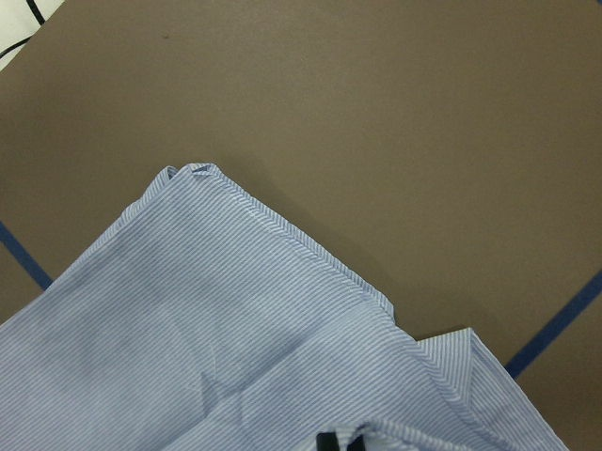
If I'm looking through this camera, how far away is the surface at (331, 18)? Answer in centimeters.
Maybe 29.6 centimeters.
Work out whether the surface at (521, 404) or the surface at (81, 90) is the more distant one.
The surface at (81, 90) is more distant.
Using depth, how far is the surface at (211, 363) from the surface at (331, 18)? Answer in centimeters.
I get 24.6 centimeters.
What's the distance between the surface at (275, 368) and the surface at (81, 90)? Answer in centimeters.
Around 23.9 centimeters.
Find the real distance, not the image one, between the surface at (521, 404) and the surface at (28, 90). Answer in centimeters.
They're about 39.6 centimeters apart.
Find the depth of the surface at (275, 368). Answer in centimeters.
It's 28.0 centimeters away.
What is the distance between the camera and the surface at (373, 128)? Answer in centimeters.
Around 28.7 centimeters.
